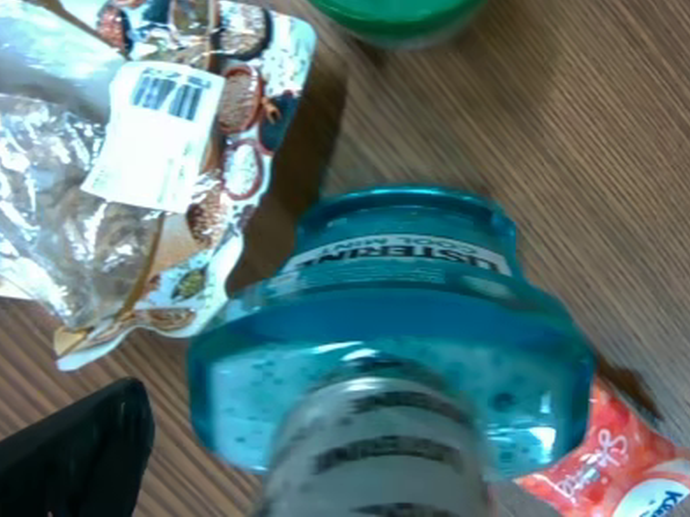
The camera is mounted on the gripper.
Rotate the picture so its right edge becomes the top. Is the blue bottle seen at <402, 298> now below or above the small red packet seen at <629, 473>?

below

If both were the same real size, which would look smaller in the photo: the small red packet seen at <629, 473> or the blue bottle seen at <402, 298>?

the small red packet

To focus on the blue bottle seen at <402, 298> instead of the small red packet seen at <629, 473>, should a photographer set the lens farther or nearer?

nearer

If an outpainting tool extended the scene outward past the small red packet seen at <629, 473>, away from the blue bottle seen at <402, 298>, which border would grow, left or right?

right

